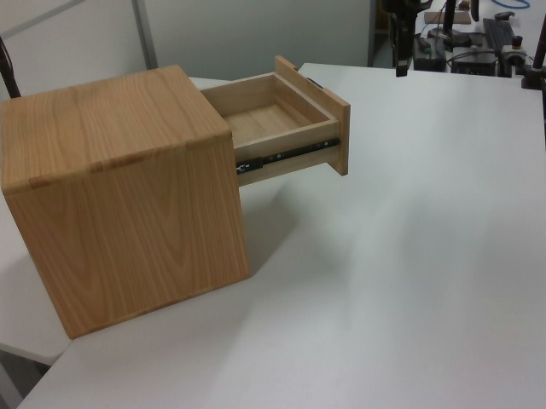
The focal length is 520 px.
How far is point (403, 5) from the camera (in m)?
0.96
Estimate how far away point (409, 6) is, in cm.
95.9
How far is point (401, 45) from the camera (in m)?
0.97
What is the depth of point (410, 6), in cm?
96.0
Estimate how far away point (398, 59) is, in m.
1.02
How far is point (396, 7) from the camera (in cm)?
96.3
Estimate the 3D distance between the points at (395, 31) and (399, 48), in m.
0.04
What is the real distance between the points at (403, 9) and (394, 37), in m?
0.06
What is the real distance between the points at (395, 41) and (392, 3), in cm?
7.1
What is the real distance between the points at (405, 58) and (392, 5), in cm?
10.2
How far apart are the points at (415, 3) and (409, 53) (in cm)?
8.8
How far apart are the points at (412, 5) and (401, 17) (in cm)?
2.8
